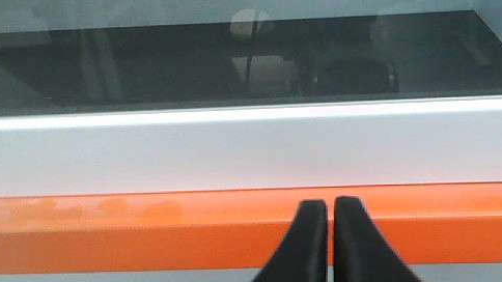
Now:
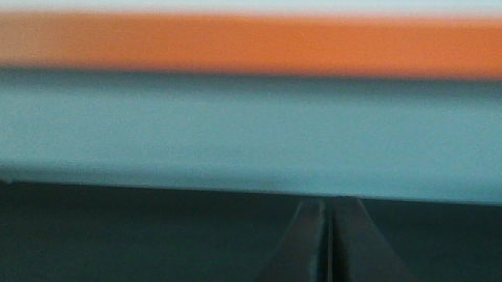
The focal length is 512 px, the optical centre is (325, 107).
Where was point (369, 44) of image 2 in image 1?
out of view
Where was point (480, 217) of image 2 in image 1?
[424, 20]
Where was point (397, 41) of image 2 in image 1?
out of view
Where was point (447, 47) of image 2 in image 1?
out of view
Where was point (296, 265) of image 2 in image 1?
on the gripper
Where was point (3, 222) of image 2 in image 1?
out of view
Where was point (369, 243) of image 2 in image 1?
on the gripper
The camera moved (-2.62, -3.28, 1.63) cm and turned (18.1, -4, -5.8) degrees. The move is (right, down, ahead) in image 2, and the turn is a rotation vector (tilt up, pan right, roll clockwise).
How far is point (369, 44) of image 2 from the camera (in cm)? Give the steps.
Same point in image 1: out of view, so can't triangulate
Depth by eye ≈ 19.6 cm
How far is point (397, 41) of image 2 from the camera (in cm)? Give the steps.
Same point in image 1: out of view, so can't triangulate
Depth by eye ≈ 19.6 cm
